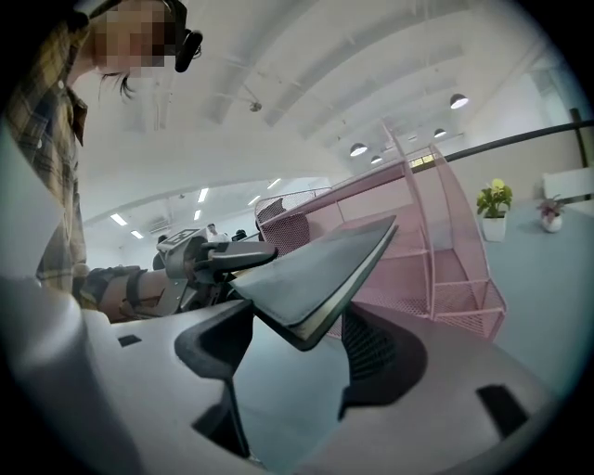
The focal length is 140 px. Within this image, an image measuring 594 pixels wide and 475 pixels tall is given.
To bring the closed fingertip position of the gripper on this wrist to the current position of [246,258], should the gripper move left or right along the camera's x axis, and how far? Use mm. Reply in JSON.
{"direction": "left", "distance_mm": 51}

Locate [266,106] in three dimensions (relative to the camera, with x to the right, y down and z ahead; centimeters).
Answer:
(-68.0, -286.2, 243.7)

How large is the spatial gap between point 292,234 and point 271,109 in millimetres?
3722

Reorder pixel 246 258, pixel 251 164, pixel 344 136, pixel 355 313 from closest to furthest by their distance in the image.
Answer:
pixel 355 313 < pixel 246 258 < pixel 251 164 < pixel 344 136

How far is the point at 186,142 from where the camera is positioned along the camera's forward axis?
2019 millimetres

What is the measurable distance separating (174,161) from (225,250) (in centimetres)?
328.7

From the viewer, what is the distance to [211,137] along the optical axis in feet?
7.582

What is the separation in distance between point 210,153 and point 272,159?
155.1 cm

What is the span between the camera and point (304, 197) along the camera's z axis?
346mm

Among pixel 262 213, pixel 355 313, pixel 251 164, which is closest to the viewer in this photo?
pixel 355 313

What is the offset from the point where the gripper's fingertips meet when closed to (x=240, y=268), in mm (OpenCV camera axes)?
(-58, -14, 46)

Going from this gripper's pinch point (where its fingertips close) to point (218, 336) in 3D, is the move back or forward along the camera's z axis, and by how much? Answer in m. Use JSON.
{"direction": "back", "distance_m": 0.056}

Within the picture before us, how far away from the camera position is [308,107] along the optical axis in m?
2.778

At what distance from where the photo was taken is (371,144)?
14.351 ft

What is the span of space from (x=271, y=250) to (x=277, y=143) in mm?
4075

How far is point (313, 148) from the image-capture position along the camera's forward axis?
4149 mm

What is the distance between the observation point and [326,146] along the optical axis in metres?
4.306

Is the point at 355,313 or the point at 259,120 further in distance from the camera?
the point at 259,120

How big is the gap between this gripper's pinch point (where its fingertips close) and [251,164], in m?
3.620

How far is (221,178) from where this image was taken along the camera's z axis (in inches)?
106.91

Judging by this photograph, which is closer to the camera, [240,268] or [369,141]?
[240,268]

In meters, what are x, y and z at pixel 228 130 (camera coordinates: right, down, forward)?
(-1.513, -2.301, 2.490)

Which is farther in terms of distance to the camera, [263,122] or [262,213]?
[263,122]

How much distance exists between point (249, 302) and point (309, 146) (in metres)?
4.898

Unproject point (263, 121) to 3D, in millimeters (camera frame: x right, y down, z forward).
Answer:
(-834, -2744, 2825)

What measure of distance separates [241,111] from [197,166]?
4.842ft

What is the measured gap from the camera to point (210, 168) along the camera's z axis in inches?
98.85
